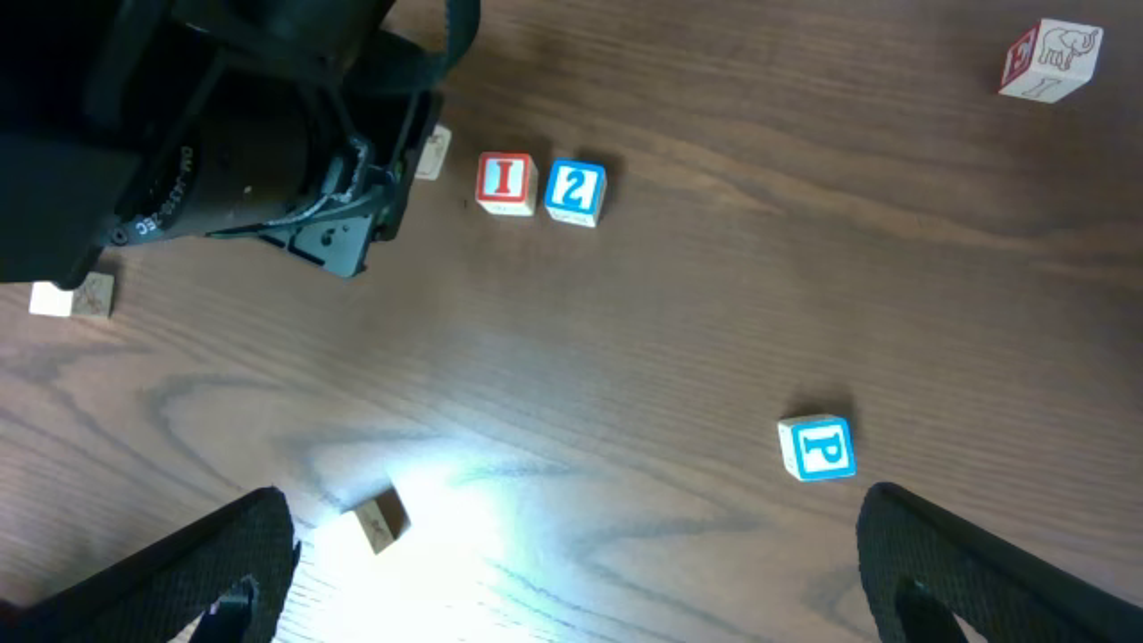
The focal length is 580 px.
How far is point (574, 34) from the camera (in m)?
0.373
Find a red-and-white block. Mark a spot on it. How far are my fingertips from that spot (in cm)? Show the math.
Where the fingertips would meet: pixel (565, 531), depth: about 9.5 cm
Red-and-white block: pixel (506, 175), depth: about 33.9 cm
Ahead = object depth - fingertip depth = 33.9 - 9.5 = 24.4 cm
Right of the fingertips: about -3.5 cm
Down from the fingertips: about -11.8 cm
Straight-line distance = sqrt(ahead^2 + right^2 + down^2) = sqrt(24.4^2 + (-3.5)^2 + (-11.8)^2) = 27.3 cm
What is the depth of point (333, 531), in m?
0.335
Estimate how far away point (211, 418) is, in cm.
38.5
